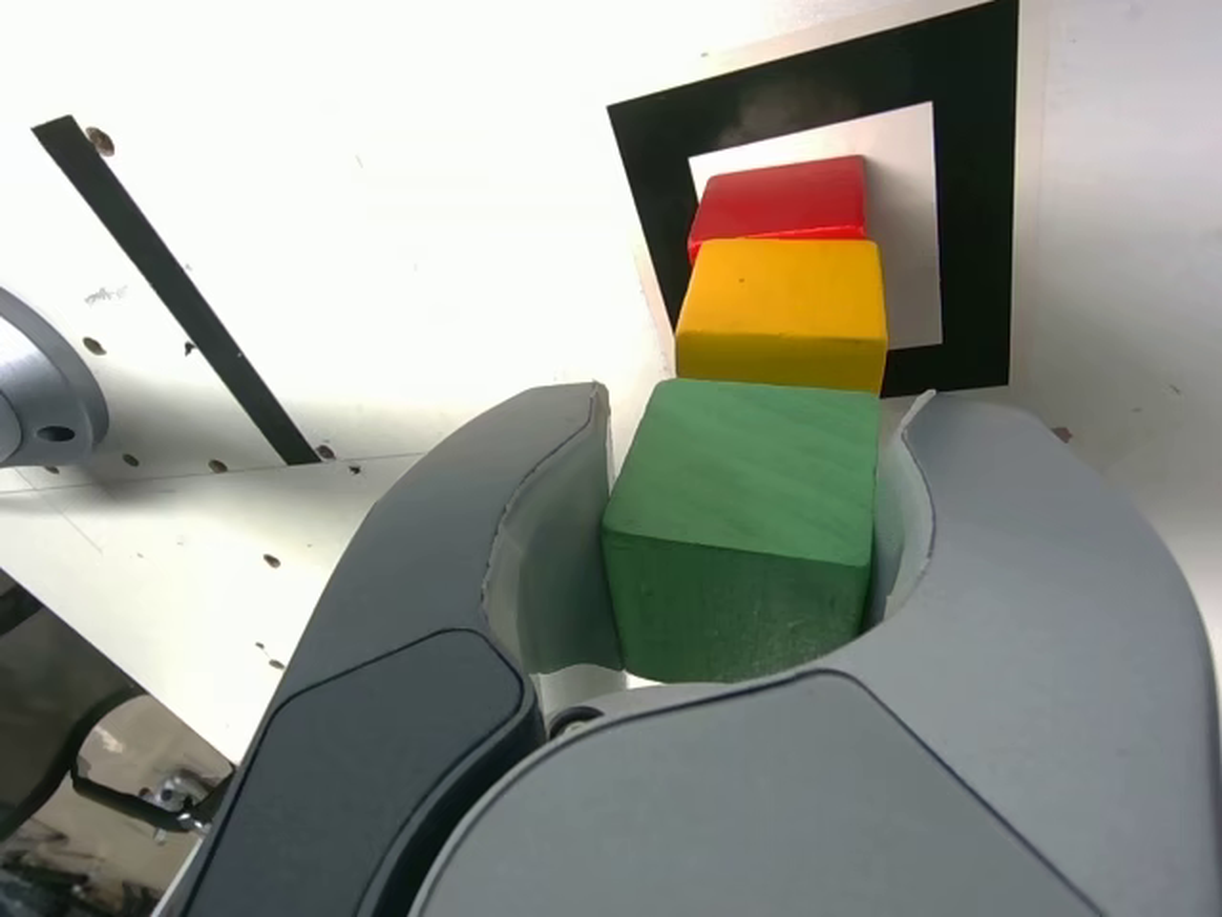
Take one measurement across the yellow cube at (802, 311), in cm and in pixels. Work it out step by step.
True size ~ 4.0 cm
Edges: (684, 302), (884, 318)
Size in pixels = sqrt((884 - 684)**2 + (318 - 302)**2) = 201 px
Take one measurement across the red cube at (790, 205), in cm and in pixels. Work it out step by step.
True size ~ 4.0 cm
Edges: (696, 218), (864, 196)
Size in pixels = sqrt((864 - 696)**2 + (218 - 196)**2) = 169 px
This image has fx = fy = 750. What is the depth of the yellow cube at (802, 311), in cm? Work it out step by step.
Distance = focal length * true size / size in pixels = 750 * 4.0 / 201 = 14.9 cm
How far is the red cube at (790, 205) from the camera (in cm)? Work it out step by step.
Distance = focal length * true size / size in pixels = 750 * 4.0 / 169 = 17.8 cm
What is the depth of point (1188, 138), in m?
0.17
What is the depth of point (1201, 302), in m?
0.19
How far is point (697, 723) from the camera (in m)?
0.06
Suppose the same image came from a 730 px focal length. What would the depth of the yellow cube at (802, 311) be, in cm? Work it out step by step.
Distance = focal length * true size / size in pixels = 730 * 4.0 / 201 = 14.5 cm
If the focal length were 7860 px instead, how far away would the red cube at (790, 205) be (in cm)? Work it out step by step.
Distance = focal length * true size / size in pixels = 7860 * 4.0 / 169 = 186.0 cm
